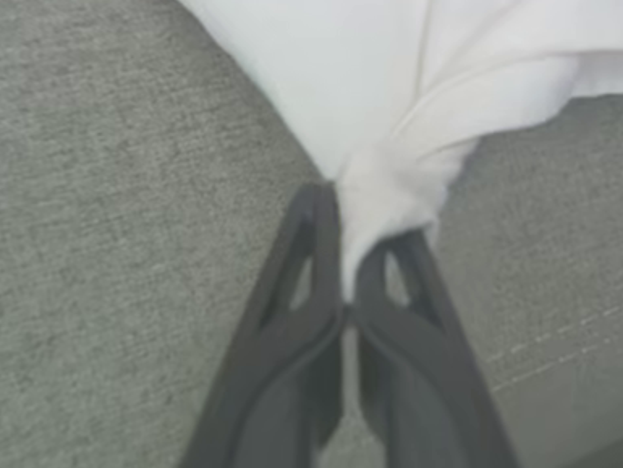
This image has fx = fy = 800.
depth of the spot at pixel (525, 211)
(Unit: cm) Leave out the unit. -> 18
Give an estimate of the distance between the spot at pixel (525, 211) and the spot at pixel (410, 353). (Unit: cm) Leave out the unit. -> 11
is the spot at pixel (114, 439) closer than 22 cm to the camera -> Yes
Kindly provide the distance between the spot at pixel (114, 439) and the spot at pixel (275, 41). (Unit: cm) Leave out the unit. -> 8
Determine the additional camera distance of the spot at pixel (198, 224) over the spot at pixel (410, 353). (Unit: cm) Leave out the unit. -> 8
camera to the spot at pixel (275, 41) distance pls
(Unit: cm) Leave out the unit. -> 15
Is the spot at pixel (182, 182) more distant from the camera than 36 cm? -> No
I want to know how far the spot at pixel (555, 240) is from the camera. (Unit: cm) Leave out the unit. -> 18
